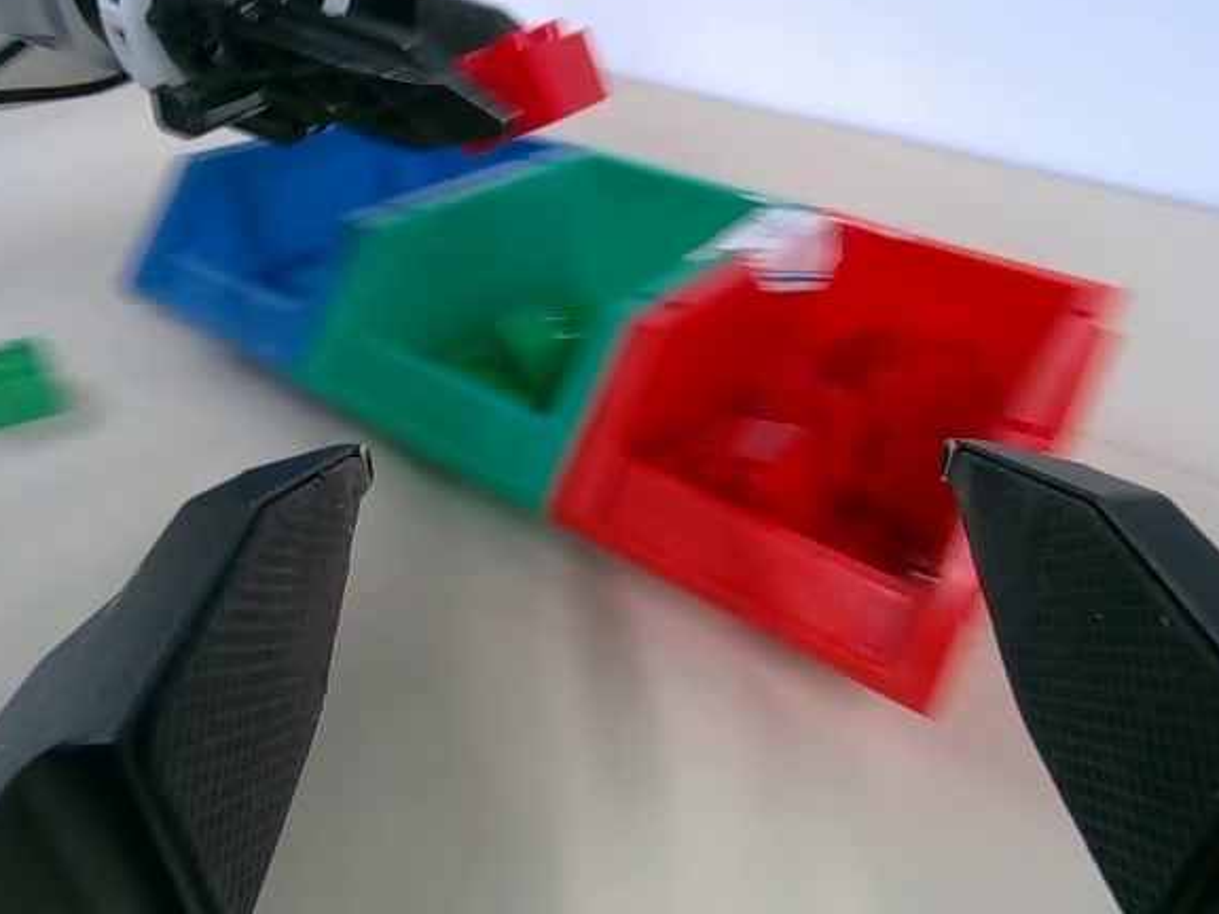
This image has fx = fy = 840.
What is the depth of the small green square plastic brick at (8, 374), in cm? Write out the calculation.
True size ≈ 3.3 cm
Endpoints: (2, 345), (20, 424)
Size in the image = √((20 − 2)² + (424 − 345)²) = 81 px
Depth = focal length × true size / size in the image = 840 × 3.3 / 81 = 34.2 cm
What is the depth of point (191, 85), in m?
0.240
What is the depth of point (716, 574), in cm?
24.2
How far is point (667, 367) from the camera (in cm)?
26.3
